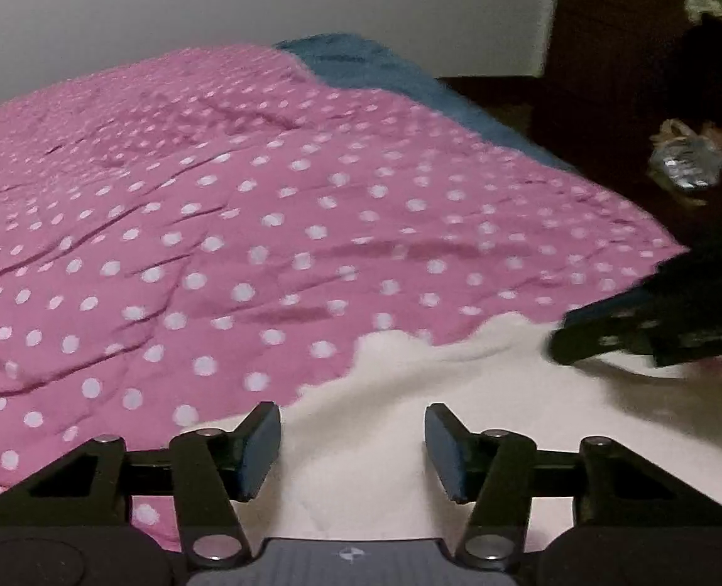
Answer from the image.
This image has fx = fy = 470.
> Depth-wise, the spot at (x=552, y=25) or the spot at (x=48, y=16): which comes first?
The spot at (x=48, y=16).
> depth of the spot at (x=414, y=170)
31.0 cm.
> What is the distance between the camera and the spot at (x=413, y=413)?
19.3 cm.
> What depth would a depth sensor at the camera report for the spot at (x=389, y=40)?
202.0 cm.
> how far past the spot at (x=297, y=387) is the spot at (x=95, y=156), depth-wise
28.8 cm.
